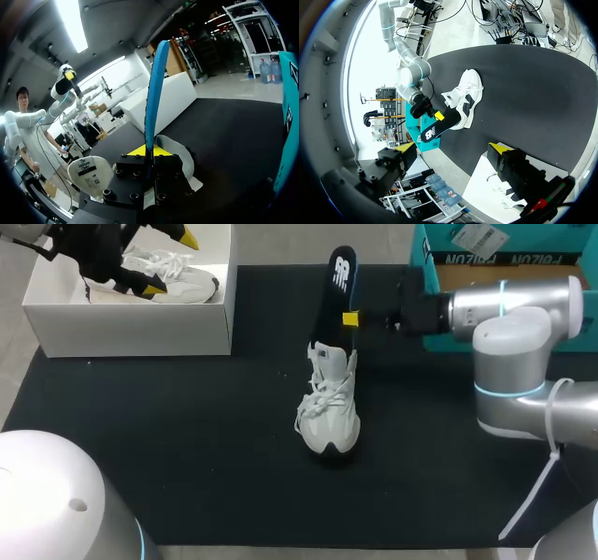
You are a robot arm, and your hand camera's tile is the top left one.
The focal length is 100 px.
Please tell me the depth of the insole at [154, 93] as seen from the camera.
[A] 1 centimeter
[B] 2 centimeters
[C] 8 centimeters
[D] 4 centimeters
[C]
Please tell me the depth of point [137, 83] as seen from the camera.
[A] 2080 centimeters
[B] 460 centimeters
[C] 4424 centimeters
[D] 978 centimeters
[B]
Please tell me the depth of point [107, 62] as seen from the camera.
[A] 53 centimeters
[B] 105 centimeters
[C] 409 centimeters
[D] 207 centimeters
[C]
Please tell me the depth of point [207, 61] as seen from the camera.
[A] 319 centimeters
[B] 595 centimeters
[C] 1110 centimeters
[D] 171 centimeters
[A]
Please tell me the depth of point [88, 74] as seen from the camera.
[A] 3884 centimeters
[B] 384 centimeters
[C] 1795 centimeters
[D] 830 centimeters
[B]
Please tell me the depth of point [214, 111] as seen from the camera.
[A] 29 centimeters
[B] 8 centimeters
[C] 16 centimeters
[A]
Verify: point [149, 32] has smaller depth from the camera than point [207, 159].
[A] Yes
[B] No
[B]
